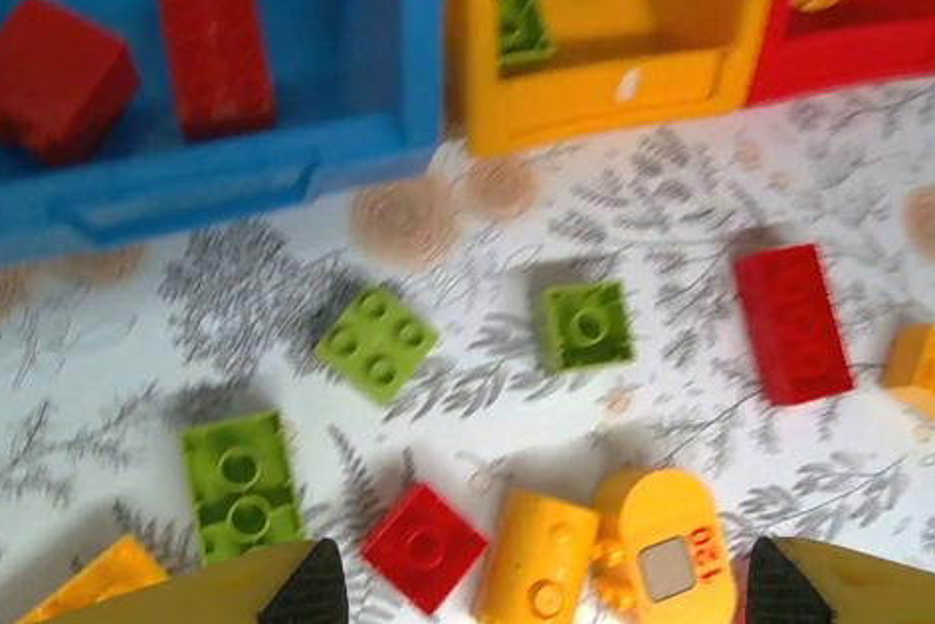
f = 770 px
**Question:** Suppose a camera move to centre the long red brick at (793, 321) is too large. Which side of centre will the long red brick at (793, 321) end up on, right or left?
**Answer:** left

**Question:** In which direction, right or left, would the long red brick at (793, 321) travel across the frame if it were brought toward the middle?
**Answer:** left

